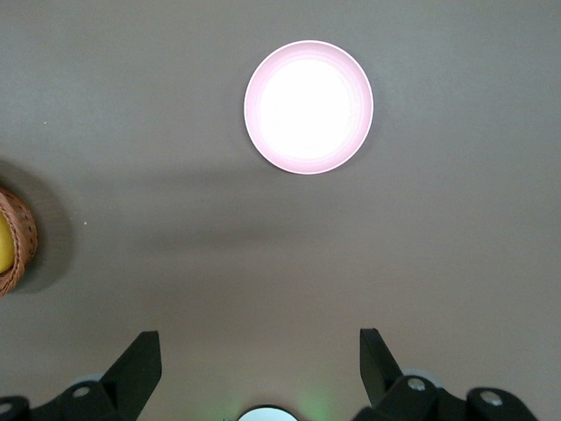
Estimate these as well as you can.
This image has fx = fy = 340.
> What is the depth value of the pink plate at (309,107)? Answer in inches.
20.9 inches
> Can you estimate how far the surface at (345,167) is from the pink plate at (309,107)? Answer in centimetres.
11.2 centimetres
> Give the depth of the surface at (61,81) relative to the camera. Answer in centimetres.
54.2 centimetres
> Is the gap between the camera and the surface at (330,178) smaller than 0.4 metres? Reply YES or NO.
NO
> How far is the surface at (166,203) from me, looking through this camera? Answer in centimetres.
58.7 centimetres
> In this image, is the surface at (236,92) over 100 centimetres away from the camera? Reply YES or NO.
NO
